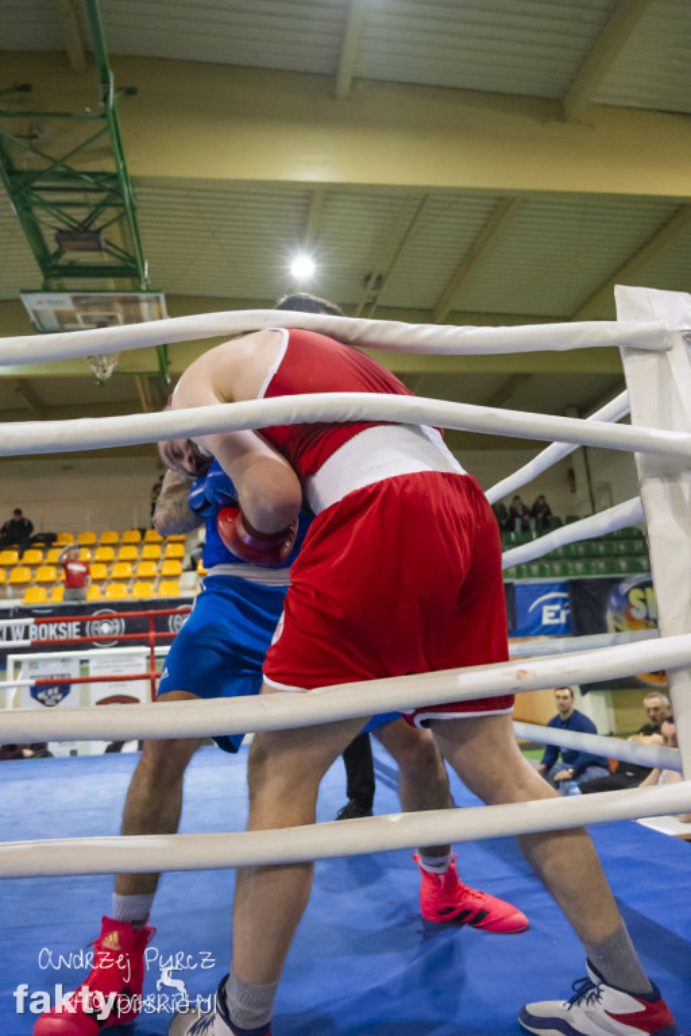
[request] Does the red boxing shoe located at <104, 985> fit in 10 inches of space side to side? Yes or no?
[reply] Yes.
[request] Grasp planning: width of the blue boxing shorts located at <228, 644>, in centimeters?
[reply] 40.2 centimeters.
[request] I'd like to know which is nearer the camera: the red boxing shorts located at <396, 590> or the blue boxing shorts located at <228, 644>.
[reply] The red boxing shorts.
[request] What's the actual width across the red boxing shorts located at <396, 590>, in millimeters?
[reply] 470 millimeters.
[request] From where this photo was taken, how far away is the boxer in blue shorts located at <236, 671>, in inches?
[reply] 88.2 inches.
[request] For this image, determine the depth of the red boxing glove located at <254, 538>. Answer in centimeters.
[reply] 171.9 centimeters.
